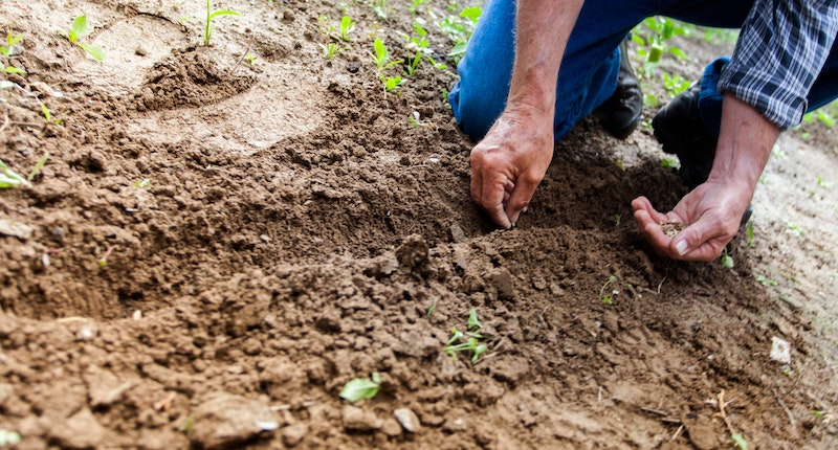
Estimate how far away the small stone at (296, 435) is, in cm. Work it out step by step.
Endpoints: (281, 431), (308, 431)
Real size ~ 2.4 cm
Size in the image = 308 - 281 = 27 px
Focal length ~ 1060 px
Distance from the camera = focal length * real size / size in the image = 1060 * 2.4 / 27 = 94.2 cm
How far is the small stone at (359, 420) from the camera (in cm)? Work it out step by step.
Endpoints: (341, 416), (382, 424)
Real size ~ 3.9 cm
Size in the image = sqrt((382 - 341)**2 + (424 - 416)**2) = 42 px
Distance from the camera = focal length * real size / size in the image = 1060 * 3.9 / 42 = 98.4 cm
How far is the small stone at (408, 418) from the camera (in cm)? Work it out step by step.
Endpoints: (398, 408), (417, 432)
Real size ~ 2.9 cm
Size in the image = sqrt((417 - 398)**2 + (432 - 408)**2) = 31 px
Distance from the camera = focal length * real size / size in the image = 1060 * 2.9 / 31 = 99.2 cm
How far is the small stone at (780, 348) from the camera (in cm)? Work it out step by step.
Endpoints: (779, 337), (779, 363)
Real size ~ 2.9 cm
Size in the image = 363 - 337 = 26 px
Distance from the camera = focal length * real size / size in the image = 1060 * 2.9 / 26 = 118.2 cm
